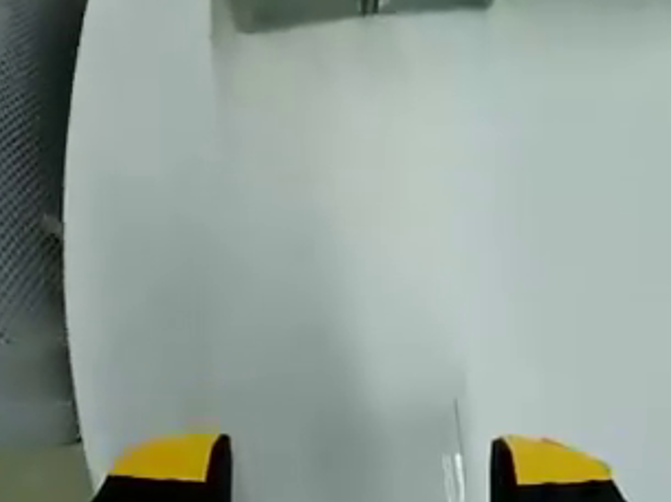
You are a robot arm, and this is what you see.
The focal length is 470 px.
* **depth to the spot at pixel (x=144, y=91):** 17.4 centimetres.
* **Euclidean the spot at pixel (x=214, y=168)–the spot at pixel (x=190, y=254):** 3.3 centimetres.
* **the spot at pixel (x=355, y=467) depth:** 14.2 centimetres.
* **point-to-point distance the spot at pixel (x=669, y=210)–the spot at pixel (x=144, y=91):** 22.3 centimetres.
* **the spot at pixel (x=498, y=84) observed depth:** 16.8 centimetres.
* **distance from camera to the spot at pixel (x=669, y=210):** 15.4 centimetres.
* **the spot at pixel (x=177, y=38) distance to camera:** 17.9 centimetres.
